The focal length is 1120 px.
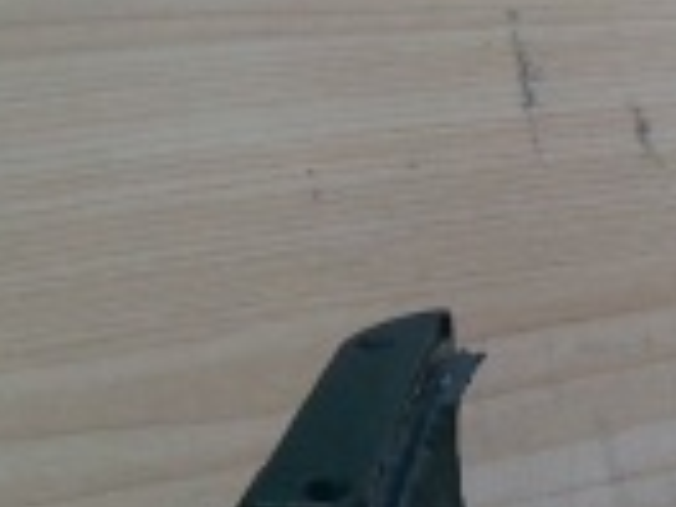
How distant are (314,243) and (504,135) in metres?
0.043

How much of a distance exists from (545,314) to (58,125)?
0.105 m

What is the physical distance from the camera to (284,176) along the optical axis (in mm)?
218

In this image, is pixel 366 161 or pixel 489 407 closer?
pixel 489 407

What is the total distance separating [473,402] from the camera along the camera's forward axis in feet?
0.594

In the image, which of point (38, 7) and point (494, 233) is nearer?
point (494, 233)

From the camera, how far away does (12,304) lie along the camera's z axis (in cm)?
20.8

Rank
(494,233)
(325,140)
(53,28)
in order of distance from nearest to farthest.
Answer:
(494,233) → (325,140) → (53,28)

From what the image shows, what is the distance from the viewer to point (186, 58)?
0.794 ft

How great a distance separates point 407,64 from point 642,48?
0.049m

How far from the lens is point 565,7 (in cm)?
23.7

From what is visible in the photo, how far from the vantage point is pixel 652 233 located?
197mm

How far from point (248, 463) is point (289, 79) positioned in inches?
3.42

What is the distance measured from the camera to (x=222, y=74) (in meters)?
0.238

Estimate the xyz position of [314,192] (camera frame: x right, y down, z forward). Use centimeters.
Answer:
(-0.3, -1.1, 21.5)

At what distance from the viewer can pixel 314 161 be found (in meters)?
0.220

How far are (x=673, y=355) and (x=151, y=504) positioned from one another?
8.7 cm

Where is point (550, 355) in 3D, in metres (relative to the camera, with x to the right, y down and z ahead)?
(0.036, 0.017, 0.184)

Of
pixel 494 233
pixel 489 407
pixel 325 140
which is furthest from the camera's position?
pixel 325 140

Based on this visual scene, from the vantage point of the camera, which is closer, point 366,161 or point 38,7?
point 366,161

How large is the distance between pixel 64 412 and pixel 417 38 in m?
0.103

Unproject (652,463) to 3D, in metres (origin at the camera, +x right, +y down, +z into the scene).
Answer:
(0.049, 0.033, 0.169)

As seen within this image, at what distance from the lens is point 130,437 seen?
0.616 feet
